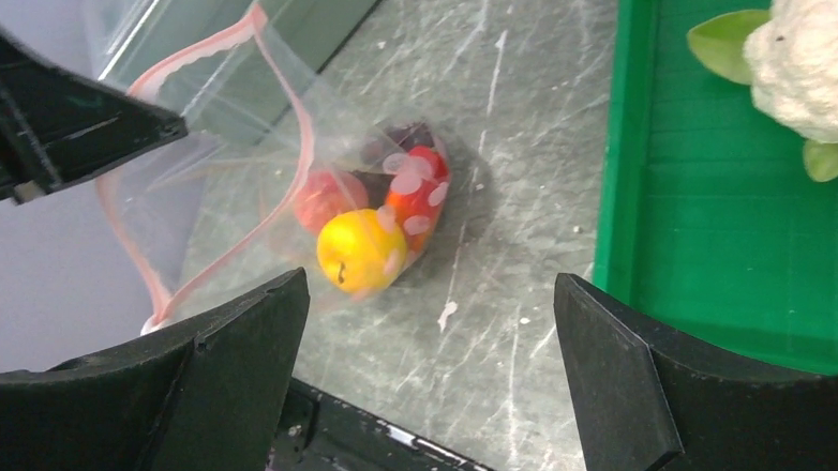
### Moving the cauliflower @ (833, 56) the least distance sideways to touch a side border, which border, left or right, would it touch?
right

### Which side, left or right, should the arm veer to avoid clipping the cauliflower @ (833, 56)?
left

